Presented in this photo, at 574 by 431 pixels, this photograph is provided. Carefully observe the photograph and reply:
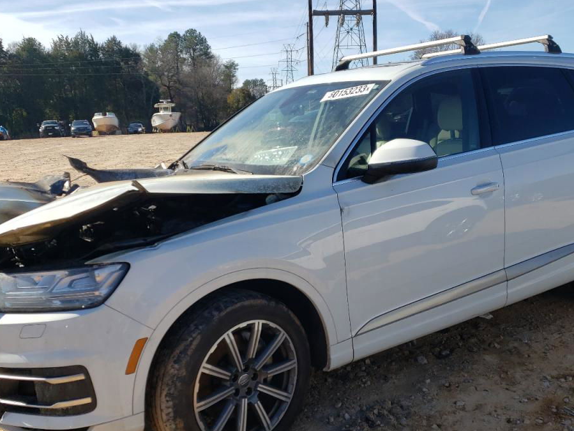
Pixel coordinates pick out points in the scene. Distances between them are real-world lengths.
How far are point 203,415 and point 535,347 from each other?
2.41 m

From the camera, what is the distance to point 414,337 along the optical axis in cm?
314

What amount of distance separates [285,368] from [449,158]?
1.59 m

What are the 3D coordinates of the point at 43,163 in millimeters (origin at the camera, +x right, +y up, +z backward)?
(-9058, 1931, -20927)

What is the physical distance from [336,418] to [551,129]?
2454 mm

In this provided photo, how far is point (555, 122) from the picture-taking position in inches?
150

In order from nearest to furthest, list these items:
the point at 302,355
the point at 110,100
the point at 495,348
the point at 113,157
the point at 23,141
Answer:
the point at 302,355, the point at 495,348, the point at 113,157, the point at 23,141, the point at 110,100

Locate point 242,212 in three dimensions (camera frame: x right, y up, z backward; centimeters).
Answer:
(-21, 1, -268)

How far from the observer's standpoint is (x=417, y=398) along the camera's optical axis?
3181 mm

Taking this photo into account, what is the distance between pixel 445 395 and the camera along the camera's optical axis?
3192 millimetres

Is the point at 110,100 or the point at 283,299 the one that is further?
the point at 110,100

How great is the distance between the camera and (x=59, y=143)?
1424 inches

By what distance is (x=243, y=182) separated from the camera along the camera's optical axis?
2662 millimetres

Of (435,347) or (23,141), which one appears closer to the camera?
(435,347)

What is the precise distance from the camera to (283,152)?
3210mm

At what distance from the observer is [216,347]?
254 centimetres

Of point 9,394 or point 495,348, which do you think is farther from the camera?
point 495,348

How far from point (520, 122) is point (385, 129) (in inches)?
42.9

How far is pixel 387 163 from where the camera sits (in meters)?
2.74

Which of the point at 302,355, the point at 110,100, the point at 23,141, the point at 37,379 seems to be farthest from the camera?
the point at 110,100

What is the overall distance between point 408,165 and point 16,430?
218cm

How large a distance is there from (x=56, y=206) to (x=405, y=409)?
7.06ft

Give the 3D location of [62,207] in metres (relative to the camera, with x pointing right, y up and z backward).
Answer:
(-1.02, 0.04, -2.54)
